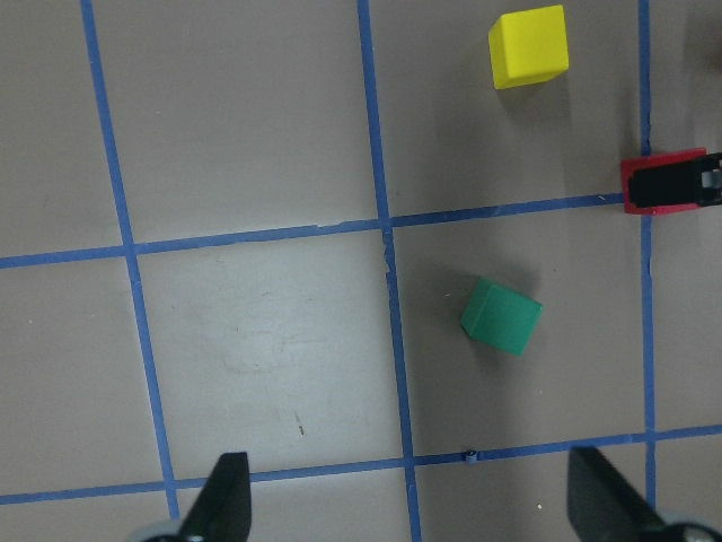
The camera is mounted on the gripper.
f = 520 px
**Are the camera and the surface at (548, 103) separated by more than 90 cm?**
no

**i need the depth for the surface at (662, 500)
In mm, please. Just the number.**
528

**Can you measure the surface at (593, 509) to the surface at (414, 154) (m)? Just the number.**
0.382

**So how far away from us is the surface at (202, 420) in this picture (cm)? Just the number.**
51.2

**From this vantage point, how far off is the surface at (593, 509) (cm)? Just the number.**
12.8

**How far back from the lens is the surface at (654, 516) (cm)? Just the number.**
11.1

